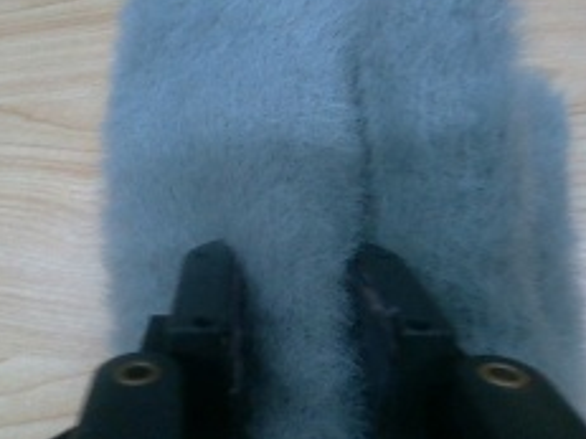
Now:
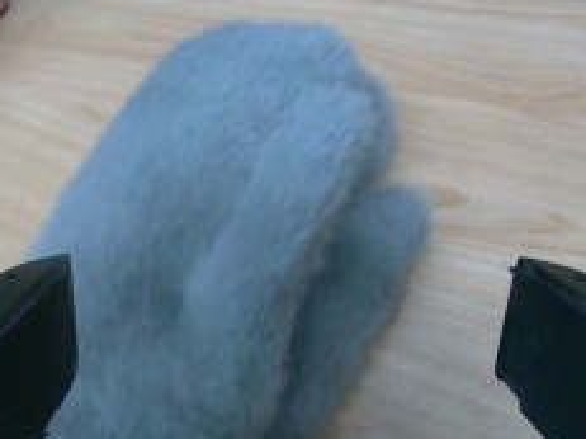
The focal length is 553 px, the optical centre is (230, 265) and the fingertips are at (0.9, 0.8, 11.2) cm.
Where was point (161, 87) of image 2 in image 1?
[177, 27]
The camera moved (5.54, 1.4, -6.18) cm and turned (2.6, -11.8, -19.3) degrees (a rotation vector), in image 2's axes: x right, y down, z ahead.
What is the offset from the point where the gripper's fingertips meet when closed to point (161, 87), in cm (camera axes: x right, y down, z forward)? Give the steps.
Same point in image 1: (177, 27)
Lens distortion: small
Corrected for the turn = (177, 27) rotated by (-2.6, 11.8, 19.3) degrees = (367, 67)
Shift in x = 367 - 161 = 206 px
Pixels from centre = 367 - 230 = 137 px
Depth = (focal length × move right - pixels from centre × move ahead) / shift = (553 × 5.54 - 137 × (-6.18)) / 206 = (3063.62 - (-846.66)) / 206 = 3910.28 / 206 = 19.0 cm
Right of the camera = (x - centre x) × depth / focal length = (161 - 230) × 19.0 / 553 = -2.4 cm
Down from the camera = (y - centre y) × depth / focal length = (87 - 265) × 19.0 / 553 = -6.1 cm
From the fingertips = (right, down, depth) - fingertips = (-2.4, -6.1, 19.0) - (0.9, 0.8, 11.2) = (-3.3, -6.9, 7.8) cm
Would closing now pinch that exact spot? no
